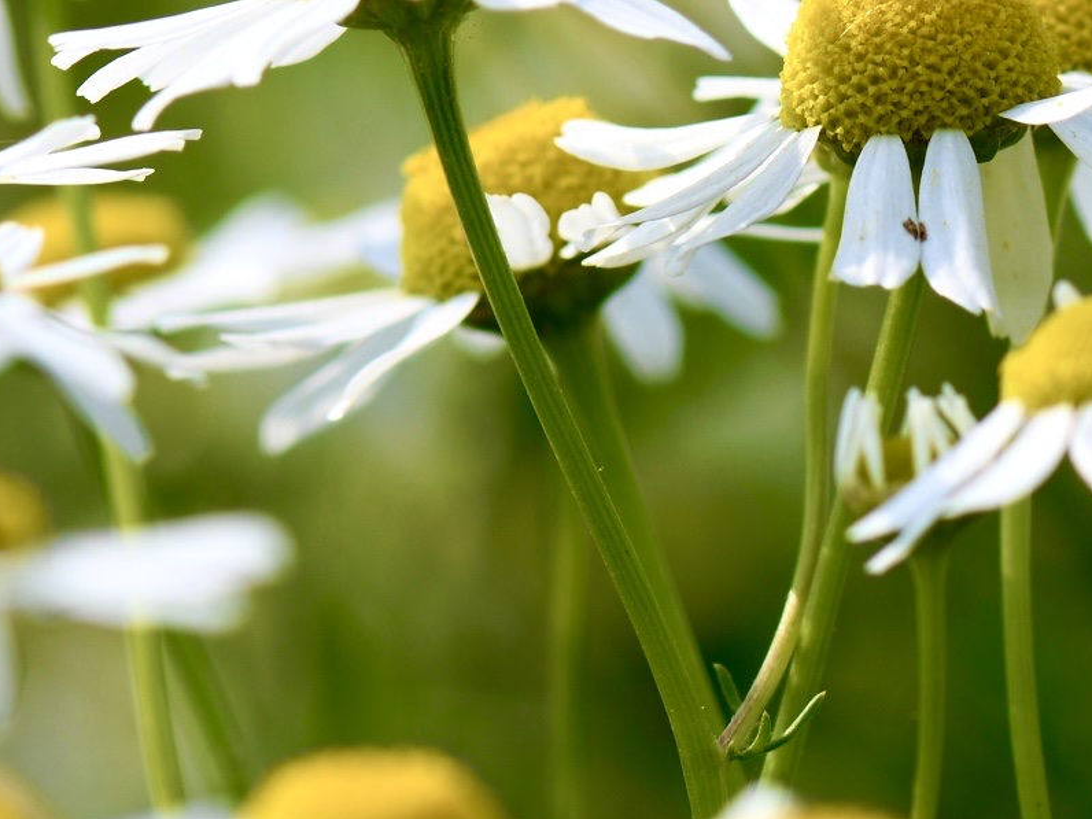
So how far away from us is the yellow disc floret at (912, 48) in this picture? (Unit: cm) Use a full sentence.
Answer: Seen from the camera, the yellow disc floret at (912, 48) lies at a depth of 12.3 cm.
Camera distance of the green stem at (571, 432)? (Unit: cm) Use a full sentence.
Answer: The photo places the green stem at (571, 432) at a depth of 11.0 cm.
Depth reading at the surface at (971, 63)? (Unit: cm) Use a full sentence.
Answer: The surface at (971, 63) has a depth from the camera of 12.3 cm.
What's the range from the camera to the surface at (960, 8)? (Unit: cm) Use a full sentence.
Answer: The distance from the camera to the surface at (960, 8) comes out to 12.3 cm.
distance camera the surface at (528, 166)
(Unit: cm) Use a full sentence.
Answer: The depth of the surface at (528, 166) is 13.6 cm.
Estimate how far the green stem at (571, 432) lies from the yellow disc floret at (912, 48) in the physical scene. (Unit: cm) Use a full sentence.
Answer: Taking depth into account, the yellow disc floret at (912, 48) and the green stem at (571, 432) are 2.0 cm apart.
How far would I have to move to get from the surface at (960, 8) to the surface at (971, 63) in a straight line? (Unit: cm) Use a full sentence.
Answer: The straight-line distance between the surface at (960, 8) and the surface at (971, 63) is 0.2 cm.
